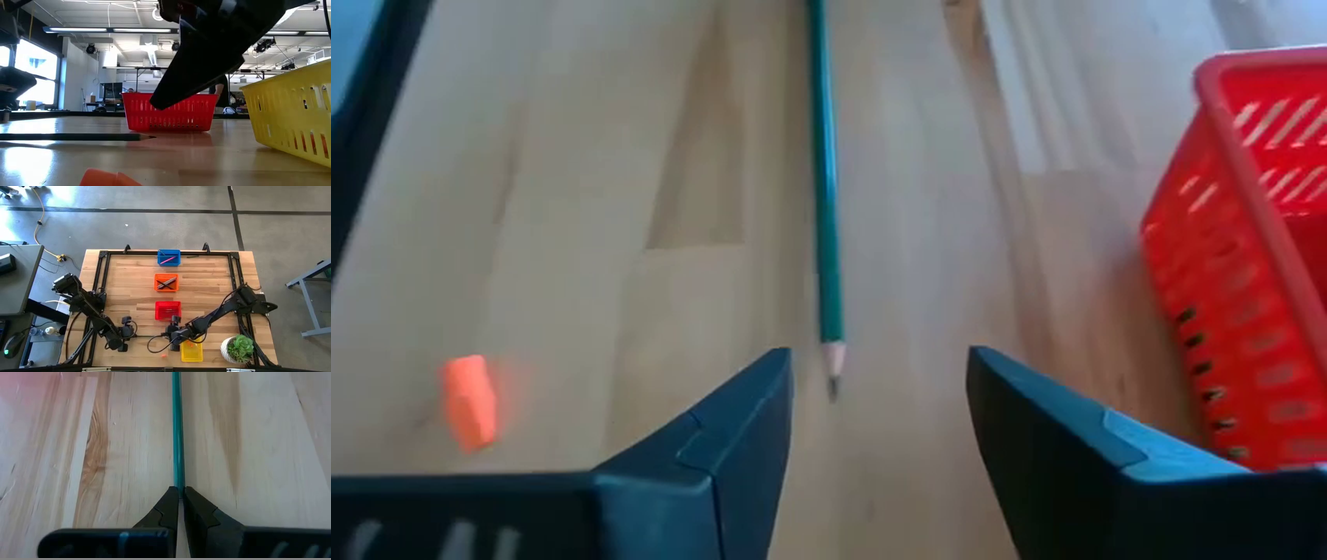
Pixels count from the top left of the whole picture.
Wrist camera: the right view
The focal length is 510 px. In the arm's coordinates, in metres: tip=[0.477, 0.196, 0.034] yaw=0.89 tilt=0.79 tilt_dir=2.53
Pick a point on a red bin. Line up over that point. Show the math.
Red bin: pixel (1265, 234)
Spot straight below the gripper: (885, 398)
Error right in the picture ≈ 0.073 m
Error up in the picture ≈ 0.020 m
Picture right, in the arm's axes = (cos(yaw), sin(yaw)) = (cos(0.89), sin(0.89)) = (0.629, 0.777)
Picture up, in the arm's axes = (-sin(yaw), cos(yaw)) = (-0.777, 0.629)
Move = error right × picture right + error up × picture up = 0.073 × (0.629, 0.777) + 0.020 × (-0.777, 0.629) = (0.030, 0.069) m
New position = tip + move = (0.477, 0.196) + (0.030, 0.069) = (0.507, 0.265) m
Distance to move = √(0.030² + 0.069²) = 0.075 m
Lined up before moving (within 0.02 m)? 0.075 ≥ 0.02, so no
